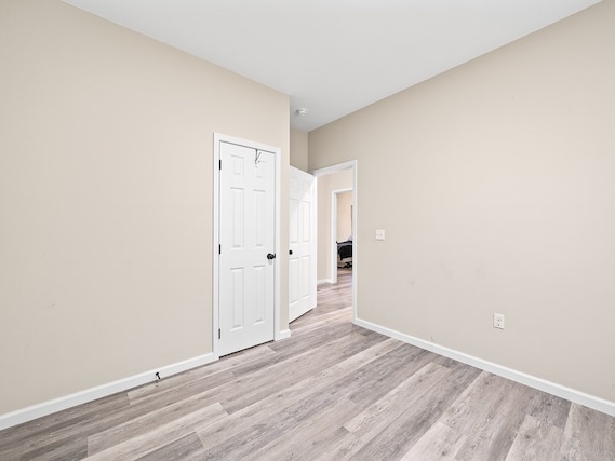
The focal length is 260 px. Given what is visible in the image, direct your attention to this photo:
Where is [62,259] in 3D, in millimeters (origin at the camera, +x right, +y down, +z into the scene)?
(-1674, 199, 1780)

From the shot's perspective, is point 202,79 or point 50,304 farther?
point 202,79

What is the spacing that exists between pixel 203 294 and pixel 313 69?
2380 mm

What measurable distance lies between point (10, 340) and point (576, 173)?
3.94m

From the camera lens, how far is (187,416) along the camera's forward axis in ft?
5.66

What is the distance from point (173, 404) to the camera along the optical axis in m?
1.85

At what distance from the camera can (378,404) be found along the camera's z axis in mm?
1844

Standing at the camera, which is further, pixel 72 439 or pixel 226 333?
pixel 226 333

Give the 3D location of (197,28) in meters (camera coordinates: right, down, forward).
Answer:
(-0.85, -1.57, 2.02)

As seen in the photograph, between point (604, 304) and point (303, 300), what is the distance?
2.88m

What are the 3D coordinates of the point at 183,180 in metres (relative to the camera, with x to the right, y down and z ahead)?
(-1.09, -0.44, 2.28)

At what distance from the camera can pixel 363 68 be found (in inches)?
98.1

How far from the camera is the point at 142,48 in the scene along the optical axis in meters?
2.09

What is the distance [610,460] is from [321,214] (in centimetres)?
484

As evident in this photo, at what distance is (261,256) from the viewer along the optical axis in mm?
2773

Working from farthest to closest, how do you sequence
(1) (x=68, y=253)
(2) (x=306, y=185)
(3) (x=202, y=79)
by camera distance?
(2) (x=306, y=185)
(3) (x=202, y=79)
(1) (x=68, y=253)

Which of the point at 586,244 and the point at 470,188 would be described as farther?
the point at 470,188

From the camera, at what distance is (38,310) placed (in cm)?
171

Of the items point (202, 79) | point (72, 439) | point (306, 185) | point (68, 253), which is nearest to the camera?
point (72, 439)

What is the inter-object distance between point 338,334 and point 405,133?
241cm

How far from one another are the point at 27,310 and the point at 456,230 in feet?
11.0

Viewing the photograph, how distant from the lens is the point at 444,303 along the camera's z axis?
256 centimetres

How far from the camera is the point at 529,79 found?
2.05m
